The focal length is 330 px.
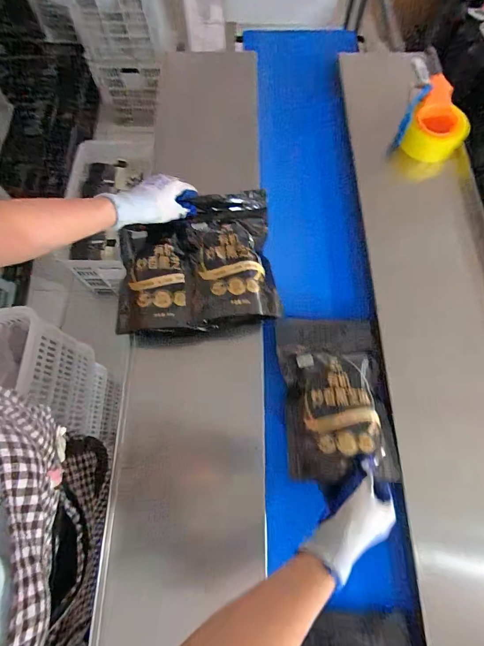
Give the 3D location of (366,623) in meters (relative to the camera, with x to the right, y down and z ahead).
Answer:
(0.160, 0.386, 0.419)

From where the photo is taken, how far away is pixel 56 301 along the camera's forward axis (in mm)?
1430

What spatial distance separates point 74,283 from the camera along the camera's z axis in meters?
1.444

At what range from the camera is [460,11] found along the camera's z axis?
1435 mm

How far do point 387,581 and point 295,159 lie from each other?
1.058m

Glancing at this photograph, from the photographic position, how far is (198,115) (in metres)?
1.699

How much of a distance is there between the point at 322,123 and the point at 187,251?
686mm

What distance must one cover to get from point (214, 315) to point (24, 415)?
282 mm

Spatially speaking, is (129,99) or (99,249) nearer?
(99,249)

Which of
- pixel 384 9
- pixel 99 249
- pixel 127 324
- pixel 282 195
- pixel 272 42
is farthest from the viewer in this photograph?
pixel 384 9

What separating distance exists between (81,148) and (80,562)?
1.481 meters

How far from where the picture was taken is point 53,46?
167.9 cm

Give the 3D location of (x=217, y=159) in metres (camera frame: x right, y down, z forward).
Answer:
(-0.143, -0.971, 1.936)

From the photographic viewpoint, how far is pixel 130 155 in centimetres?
138.3

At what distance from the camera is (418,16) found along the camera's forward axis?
1.509 metres

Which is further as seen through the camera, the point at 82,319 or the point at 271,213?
the point at 82,319

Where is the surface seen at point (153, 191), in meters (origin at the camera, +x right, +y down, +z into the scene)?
(-0.139, -0.206, 0.509)

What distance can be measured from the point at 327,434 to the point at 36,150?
1.905 m

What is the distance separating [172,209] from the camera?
0.528 m

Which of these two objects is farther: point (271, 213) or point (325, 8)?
point (325, 8)

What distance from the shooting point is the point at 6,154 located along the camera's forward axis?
1.543m

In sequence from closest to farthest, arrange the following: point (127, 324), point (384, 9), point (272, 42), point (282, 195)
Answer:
point (127, 324) → point (272, 42) → point (282, 195) → point (384, 9)

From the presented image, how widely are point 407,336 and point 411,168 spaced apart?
48.2 centimetres
